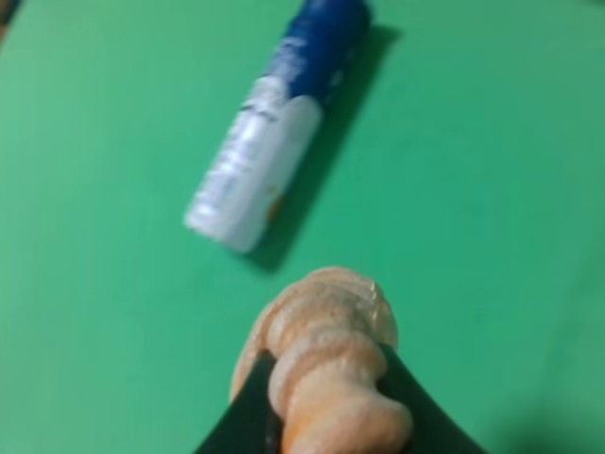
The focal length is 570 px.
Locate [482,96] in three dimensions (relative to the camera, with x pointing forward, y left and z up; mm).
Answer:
(350, -108, 80)

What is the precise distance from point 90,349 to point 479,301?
29.7 cm

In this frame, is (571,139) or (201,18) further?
(201,18)

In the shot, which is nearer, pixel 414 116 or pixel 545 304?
pixel 545 304

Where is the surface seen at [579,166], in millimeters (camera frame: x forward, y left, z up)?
(312, -148, 33)

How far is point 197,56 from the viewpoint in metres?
0.490

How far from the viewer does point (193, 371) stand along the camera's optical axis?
39.6cm

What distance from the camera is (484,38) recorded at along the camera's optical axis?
14.17 inches

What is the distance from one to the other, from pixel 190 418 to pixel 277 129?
0.200 m

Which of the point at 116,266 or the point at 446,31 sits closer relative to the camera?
the point at 446,31

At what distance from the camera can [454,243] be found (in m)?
0.333

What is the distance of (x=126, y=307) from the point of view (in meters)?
0.444

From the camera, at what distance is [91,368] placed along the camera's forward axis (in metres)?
0.442

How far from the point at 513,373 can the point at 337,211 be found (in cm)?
14.3

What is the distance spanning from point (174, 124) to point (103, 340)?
0.181 meters

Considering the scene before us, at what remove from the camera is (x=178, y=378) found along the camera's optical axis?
400 mm

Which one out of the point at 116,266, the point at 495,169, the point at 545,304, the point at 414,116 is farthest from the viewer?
the point at 116,266

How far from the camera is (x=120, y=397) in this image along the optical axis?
1.375ft

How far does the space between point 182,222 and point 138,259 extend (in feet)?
0.159

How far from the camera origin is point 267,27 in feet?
1.498

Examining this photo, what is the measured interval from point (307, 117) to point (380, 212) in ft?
0.258

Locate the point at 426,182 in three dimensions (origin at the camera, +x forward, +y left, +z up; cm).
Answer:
(35.2, -7.5, 2.8)

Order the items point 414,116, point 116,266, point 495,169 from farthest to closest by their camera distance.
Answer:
point 116,266
point 414,116
point 495,169
